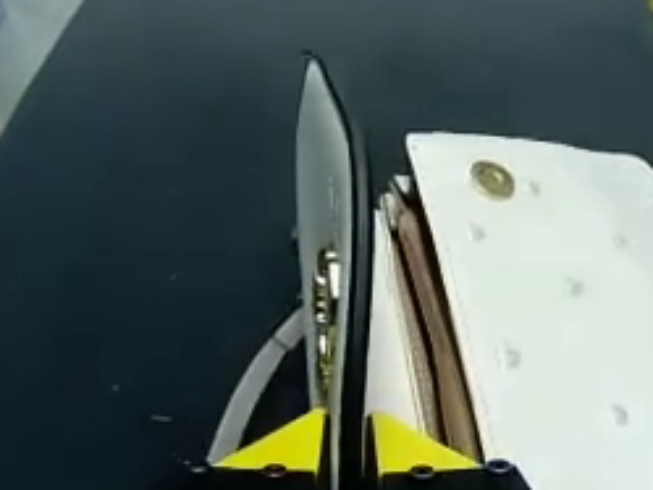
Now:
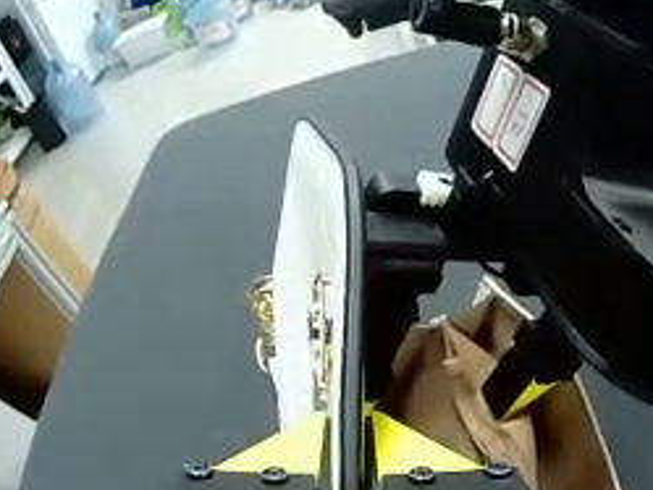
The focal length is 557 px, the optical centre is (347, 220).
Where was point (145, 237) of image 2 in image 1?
[73, 77]
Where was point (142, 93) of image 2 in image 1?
[47, 1]
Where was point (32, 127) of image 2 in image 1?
out of view
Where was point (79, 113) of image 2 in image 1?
out of view
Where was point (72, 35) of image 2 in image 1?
out of view
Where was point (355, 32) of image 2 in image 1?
out of view
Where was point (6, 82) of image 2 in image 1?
out of view
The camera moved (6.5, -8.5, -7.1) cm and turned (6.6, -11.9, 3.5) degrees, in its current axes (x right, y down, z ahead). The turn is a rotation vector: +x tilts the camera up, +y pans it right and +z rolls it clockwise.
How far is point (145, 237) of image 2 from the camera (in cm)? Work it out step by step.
Same point in image 1: (73, 77)
Lens distortion: too large to triangulate
Depth: about 60.4 cm
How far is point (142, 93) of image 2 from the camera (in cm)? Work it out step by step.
Same point in image 1: (47, 1)
Lens distortion: too large to triangulate
Depth: about 357.0 cm
